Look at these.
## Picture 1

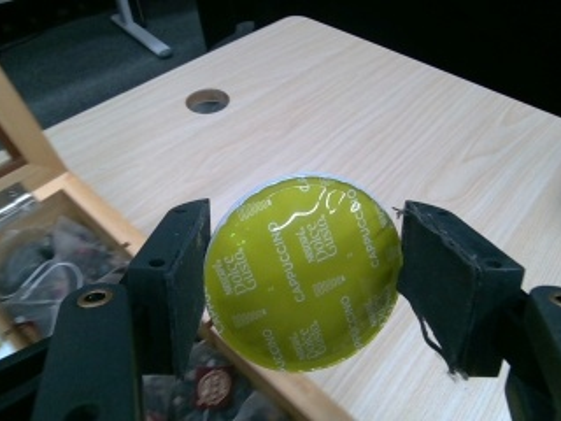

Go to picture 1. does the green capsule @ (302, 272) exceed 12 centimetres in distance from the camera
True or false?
False
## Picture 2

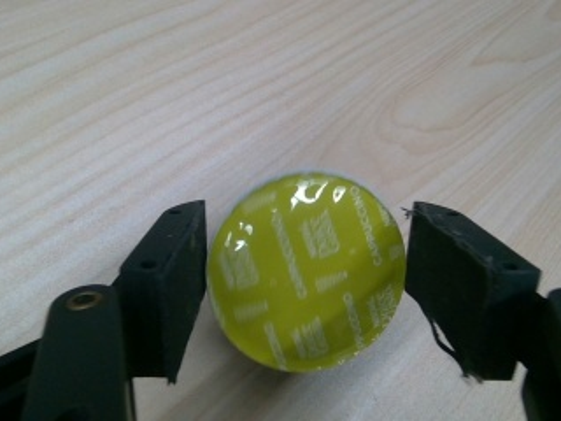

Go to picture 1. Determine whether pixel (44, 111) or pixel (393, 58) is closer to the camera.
pixel (393, 58)
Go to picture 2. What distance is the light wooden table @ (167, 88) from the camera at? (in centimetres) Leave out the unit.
15.9
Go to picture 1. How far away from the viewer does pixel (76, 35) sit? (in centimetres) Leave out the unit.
195.0
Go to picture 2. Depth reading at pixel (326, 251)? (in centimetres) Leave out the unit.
8.7
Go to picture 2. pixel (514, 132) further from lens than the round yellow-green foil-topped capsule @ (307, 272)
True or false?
True
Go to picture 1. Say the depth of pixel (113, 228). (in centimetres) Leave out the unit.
22.1
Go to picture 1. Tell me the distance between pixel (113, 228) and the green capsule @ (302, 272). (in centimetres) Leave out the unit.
16.8
